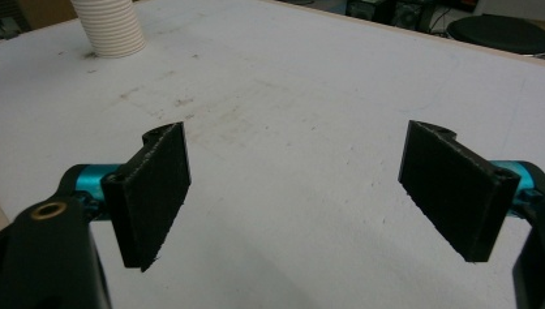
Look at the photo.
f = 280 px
(1) How far from the camera would you say the spot at pixel x=338, y=214 is?
Solution: 0.203 metres.
(2) What distance is the spot at pixel x=217, y=89 from the camera at?
Solution: 0.329 metres.
(3) Okay, the spot at pixel x=507, y=269 versus the spot at pixel x=475, y=205: which one's closer to the camera?
Solution: The spot at pixel x=475, y=205.
(4) Please tell me whether the spot at pixel x=528, y=280 or the spot at pixel x=290, y=103 is farther from the camera.
Solution: The spot at pixel x=290, y=103.
